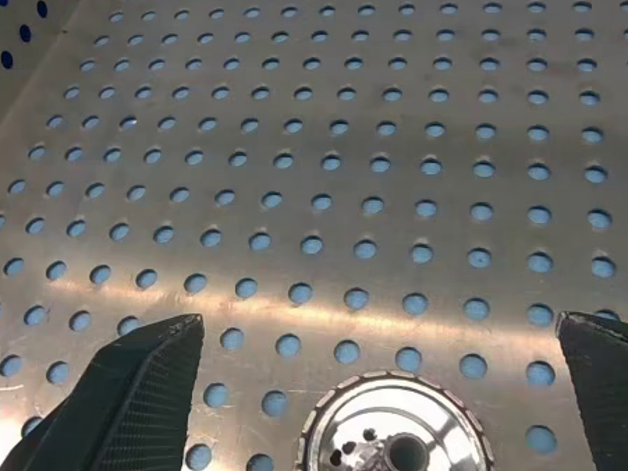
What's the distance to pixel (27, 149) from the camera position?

I'd say 10.6 inches.

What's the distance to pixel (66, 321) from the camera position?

I'd say 8.4 inches.

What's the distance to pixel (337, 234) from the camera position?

I'd say 8.6 inches.

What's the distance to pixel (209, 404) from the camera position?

I'd say 7.4 inches.

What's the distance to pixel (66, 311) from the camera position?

I'd say 8.5 inches.

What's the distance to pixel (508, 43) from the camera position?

I'd say 10.3 inches.

